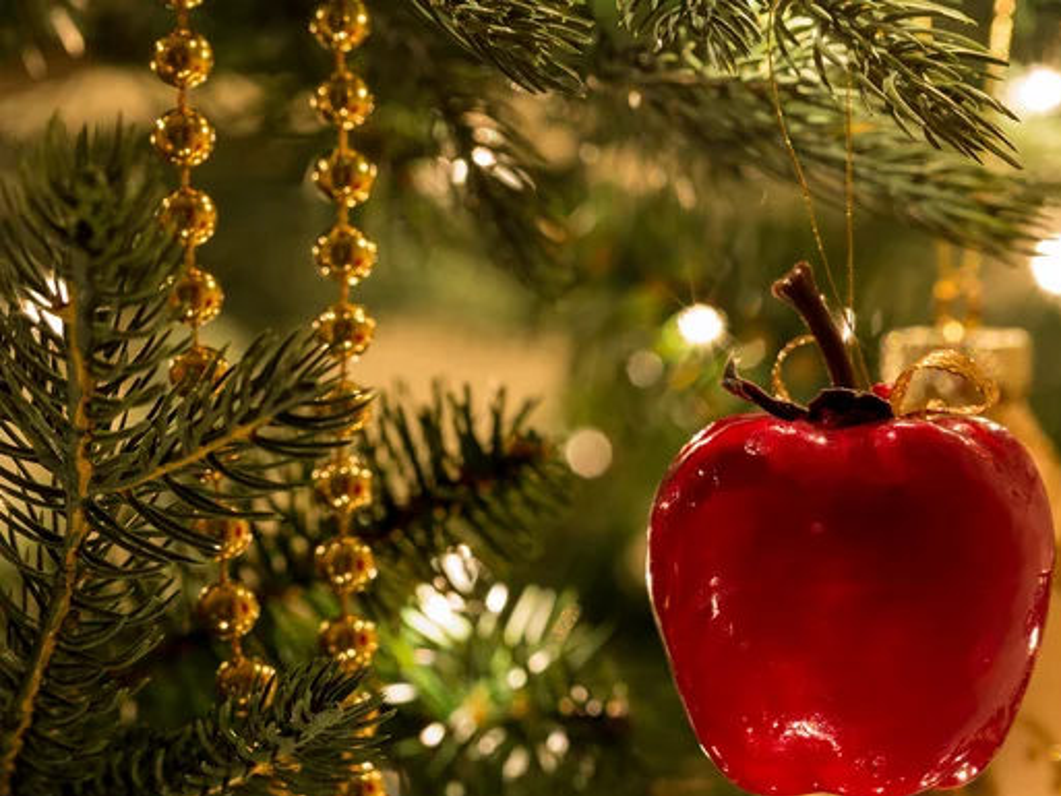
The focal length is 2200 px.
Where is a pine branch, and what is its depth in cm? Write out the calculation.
Location: (822, 151)
Endpoints: (615, 69), (1037, 226)
Size in the image = √((1037 - 615)² + (226 - 69)²) = 450 px
Real size ≈ 6.4 cm
Distance from the camera = focal length · real size / size in the image = 2200 · 6.4 / 450 = 31.3 cm
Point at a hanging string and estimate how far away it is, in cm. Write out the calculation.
Location: (797, 160)
Endpoints: (772, 9), (836, 304)
Size in the image = √((836 - 772)² + (304 - 9)²) = 302 px
Real size ≈ 3.9 cm
Distance from the camera = focal length · real size / size in the image = 2200 · 3.9 / 302 = 28.4 cm
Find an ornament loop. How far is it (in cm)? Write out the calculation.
Location: (948, 366)
Endpoints: (892, 385), (995, 383)
Size in the image = √((995 - 892)² + (385 - 383)²) = 103 px
Real size ≈ 1.4 cm
Distance from the camera = focal length · real size / size in the image = 2200 · 1.4 / 103 = 29.9 cm
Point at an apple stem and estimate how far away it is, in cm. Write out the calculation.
Location: (817, 323)
Endpoints: (791, 271), (857, 389)
Size in the image = √((857 - 791)² + (389 - 271)²) = 135 px
Real size ≈ 1.7 cm
Distance from the camera = focal length · real size / size in the image = 2200 · 1.7 / 135 = 27.7 cm
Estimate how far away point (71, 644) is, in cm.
25.9
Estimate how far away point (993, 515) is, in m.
0.27
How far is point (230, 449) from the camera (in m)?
0.24
